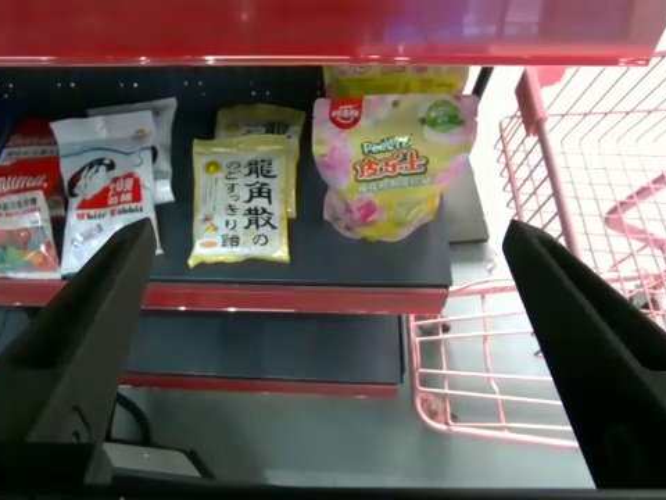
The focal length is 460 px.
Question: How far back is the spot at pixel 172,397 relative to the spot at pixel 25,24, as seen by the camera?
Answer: 78.2 cm

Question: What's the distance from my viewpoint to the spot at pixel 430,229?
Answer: 63.8 cm

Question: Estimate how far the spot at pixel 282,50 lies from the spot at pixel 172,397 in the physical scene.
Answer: 94.0 cm

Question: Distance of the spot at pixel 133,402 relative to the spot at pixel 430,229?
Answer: 76.3 cm

